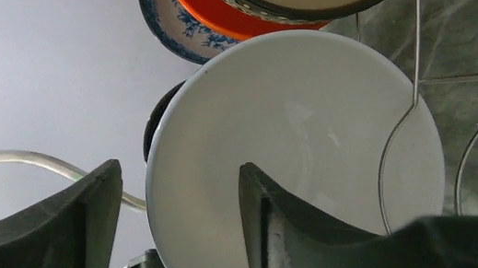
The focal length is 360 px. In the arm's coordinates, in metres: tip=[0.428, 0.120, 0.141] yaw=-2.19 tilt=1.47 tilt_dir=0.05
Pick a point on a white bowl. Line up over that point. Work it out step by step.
White bowl: at (303, 104)
Spot straight below the gripper: (208, 161)
Error right in the image ≈ 0.006 m
Error up in the image ≈ 0.024 m
Image right, in the arm's axes = (cos(yaw), sin(yaw)) = (cos(-2.19), sin(-2.19)) = (-0.580, -0.814)
Image up, in the arm's axes = (-sin(yaw), cos(yaw)) = (0.814, -0.580)
Move = error right * image right + error up * image up = 0.006 * (-0.580, -0.814) + 0.024 * (0.814, -0.580) = (0.016, -0.019) m
Target = tip + move = (0.428, 0.120) + (0.016, -0.019) = (0.444, 0.101) m
Length of the move = sqrt(0.016^2 + (-0.019)^2) = 0.025 m
Already lined up (within 0.02 m)? 0.025 >= 0.02, so no
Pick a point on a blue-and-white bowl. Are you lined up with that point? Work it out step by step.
Blue-and-white bowl: at (182, 35)
Spot straight below the gripper: (208, 161)
Error right in the image ≈ -0.140 m
Error up in the image ≈ 0.088 m
Image right, in the arm's axes = (cos(yaw), sin(yaw)) = (cos(-2.19), sin(-2.19)) = (-0.580, -0.814)
Image up, in the arm's axes = (-sin(yaw), cos(yaw)) = (0.814, -0.580)
Move = error right * image right + error up * image up = -0.140 * (-0.580, -0.814) + 0.088 * (0.814, -0.580) = (0.153, 0.063) m
Target = tip + move = (0.428, 0.120) + (0.153, 0.063) = (0.581, 0.183) m
Length of the move = sqrt(0.153^2 + 0.063^2) = 0.165 m
Lined up (within 0.02 m)? 0.165 >= 0.02, so no
